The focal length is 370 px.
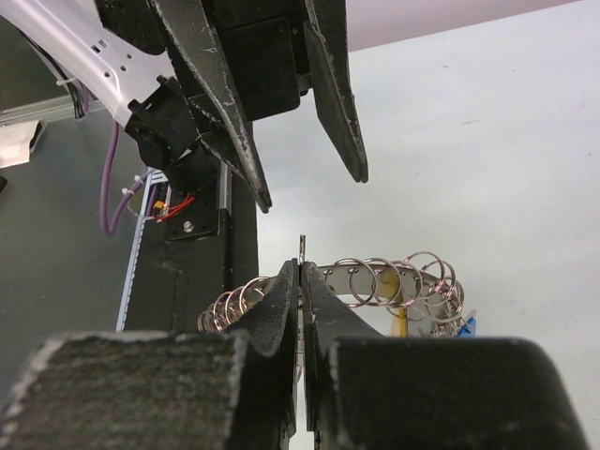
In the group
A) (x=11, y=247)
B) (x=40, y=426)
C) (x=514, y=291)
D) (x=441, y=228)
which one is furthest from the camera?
(x=11, y=247)

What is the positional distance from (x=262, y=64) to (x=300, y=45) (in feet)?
0.080

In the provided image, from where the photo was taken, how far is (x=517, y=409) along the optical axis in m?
0.030

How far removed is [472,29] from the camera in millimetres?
645

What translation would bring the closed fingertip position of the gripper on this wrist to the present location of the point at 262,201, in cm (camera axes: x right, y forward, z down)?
(-1.7, 0.8, -2.8)

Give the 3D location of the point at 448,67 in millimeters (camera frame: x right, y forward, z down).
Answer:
(236, 594, -261)

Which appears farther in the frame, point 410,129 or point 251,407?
point 410,129

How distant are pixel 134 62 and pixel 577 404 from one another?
0.545 meters

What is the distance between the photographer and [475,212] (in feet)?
1.416

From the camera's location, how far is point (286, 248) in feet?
1.471

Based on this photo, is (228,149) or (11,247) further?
(11,247)

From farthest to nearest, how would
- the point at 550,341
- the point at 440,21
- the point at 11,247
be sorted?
1. the point at 440,21
2. the point at 11,247
3. the point at 550,341

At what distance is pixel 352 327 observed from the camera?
3.19 inches

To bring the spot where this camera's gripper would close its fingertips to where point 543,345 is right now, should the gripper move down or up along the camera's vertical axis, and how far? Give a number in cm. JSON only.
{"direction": "down", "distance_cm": 9.3}

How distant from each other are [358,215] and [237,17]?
1.018 feet

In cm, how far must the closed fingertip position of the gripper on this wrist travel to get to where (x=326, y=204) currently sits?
33.1

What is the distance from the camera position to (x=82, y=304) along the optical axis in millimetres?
451

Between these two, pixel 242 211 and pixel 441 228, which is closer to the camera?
pixel 441 228

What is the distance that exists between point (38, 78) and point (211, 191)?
54.1 cm

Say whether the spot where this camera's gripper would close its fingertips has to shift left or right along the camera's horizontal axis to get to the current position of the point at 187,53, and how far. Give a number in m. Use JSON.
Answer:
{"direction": "left", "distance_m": 0.048}

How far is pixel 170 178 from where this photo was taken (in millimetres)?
486

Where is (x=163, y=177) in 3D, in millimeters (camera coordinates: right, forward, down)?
(-215, 558, -76)

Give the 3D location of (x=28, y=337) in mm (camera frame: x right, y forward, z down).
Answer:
(-333, 437, 132)

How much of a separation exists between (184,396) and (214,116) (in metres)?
0.176

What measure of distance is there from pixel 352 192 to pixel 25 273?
0.459 metres

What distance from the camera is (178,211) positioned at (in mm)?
498

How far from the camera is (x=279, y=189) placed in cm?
50.6
